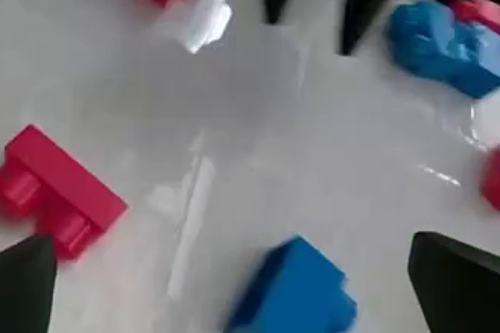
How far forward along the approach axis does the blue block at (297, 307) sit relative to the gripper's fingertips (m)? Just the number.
0.130

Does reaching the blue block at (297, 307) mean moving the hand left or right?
right

